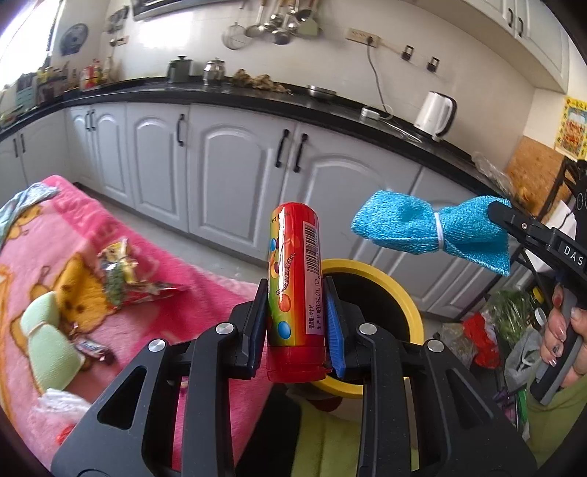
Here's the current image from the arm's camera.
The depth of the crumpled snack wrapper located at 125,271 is two hundred millimetres.
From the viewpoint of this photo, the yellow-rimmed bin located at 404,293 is four hundred twelve millimetres away.
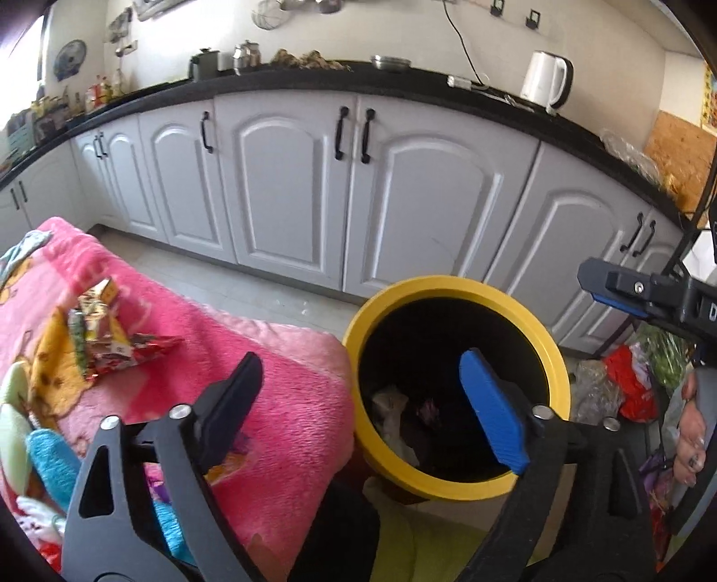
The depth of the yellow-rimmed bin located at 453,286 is three hundred forty-nine millimetres.
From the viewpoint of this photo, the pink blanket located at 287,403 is one hundred seventy-two millimetres away.
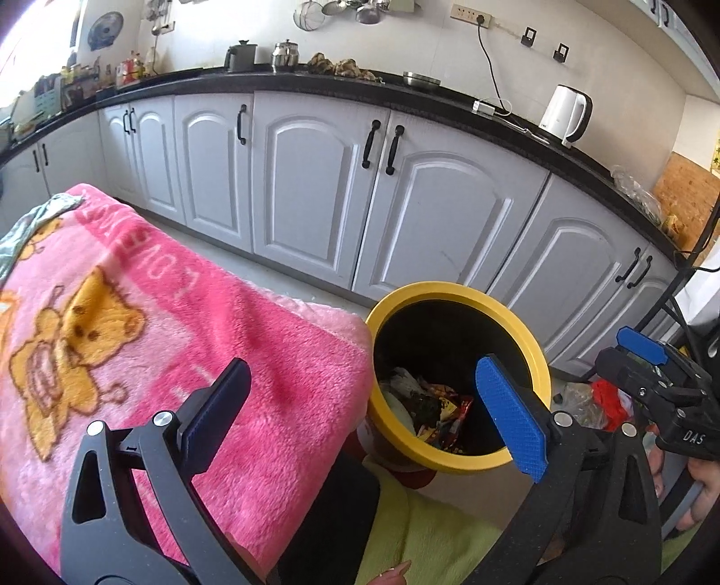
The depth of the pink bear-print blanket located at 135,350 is one hundred eighty-nine millimetres.
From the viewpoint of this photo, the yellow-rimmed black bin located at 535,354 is three hundred thirty-seven millimetres away.
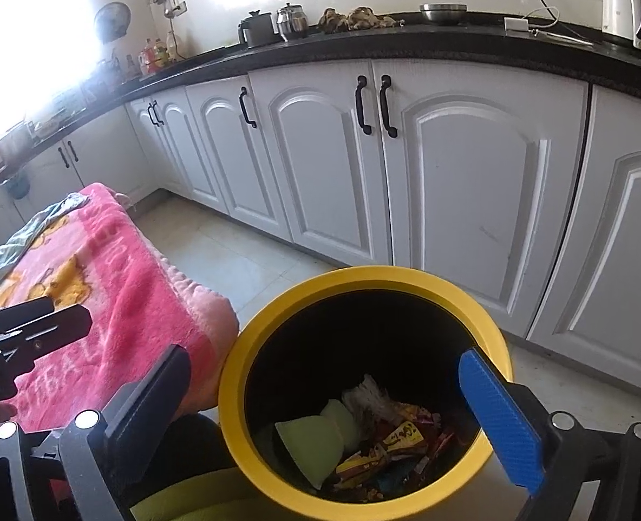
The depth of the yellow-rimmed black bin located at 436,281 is three hundred forty-four millimetres.
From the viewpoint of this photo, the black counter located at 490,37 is three hundred fifty-three millimetres away.
